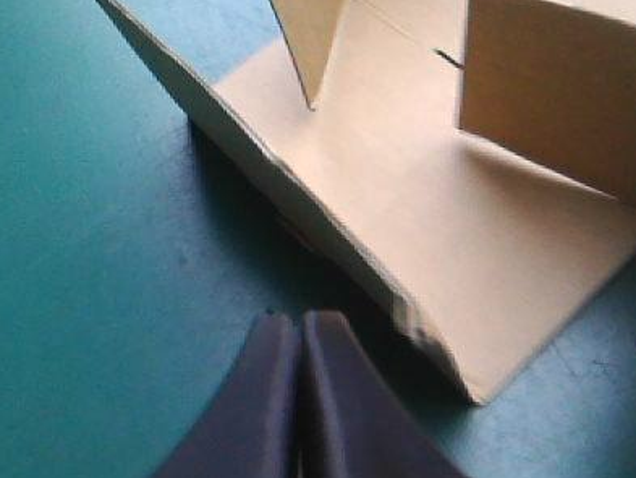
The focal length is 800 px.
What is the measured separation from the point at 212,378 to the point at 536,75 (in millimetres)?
162

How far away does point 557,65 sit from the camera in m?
0.271

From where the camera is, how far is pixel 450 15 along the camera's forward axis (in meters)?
0.375

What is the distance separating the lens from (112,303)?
0.325 m

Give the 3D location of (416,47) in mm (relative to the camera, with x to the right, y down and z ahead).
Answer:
(46, -89, 369)

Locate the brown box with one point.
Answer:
(460,219)

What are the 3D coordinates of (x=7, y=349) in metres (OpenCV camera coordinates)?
(-0.123, 0.043, 0.321)

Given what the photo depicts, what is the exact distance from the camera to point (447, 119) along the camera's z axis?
34.8 cm

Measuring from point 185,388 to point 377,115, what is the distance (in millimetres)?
143

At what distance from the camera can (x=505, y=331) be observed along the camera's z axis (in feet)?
0.986

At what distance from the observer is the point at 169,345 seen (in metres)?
0.314

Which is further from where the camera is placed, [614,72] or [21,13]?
[21,13]

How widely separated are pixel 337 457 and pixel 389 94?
0.291 metres

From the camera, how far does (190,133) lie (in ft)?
1.188

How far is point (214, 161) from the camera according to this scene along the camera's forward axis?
35.3cm

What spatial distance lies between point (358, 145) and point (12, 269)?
0.515 feet
